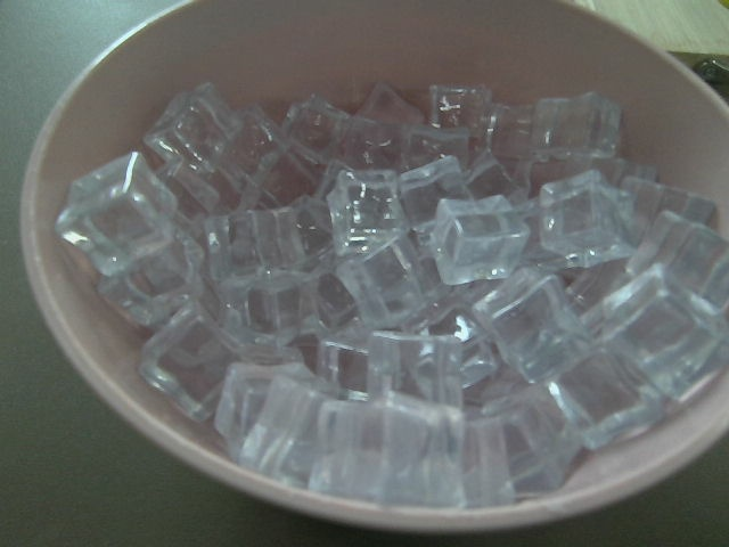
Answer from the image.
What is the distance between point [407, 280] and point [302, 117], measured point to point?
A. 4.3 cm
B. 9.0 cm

B

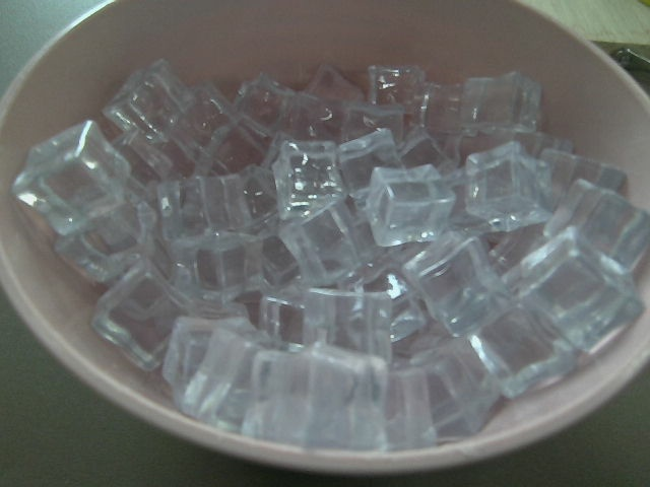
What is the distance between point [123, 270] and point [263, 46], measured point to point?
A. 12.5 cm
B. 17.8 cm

A

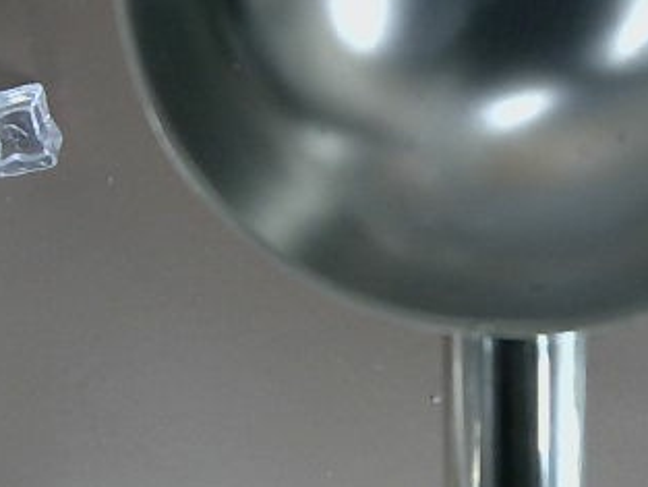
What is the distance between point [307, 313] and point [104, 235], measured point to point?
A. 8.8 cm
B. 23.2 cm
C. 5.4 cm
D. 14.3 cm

A

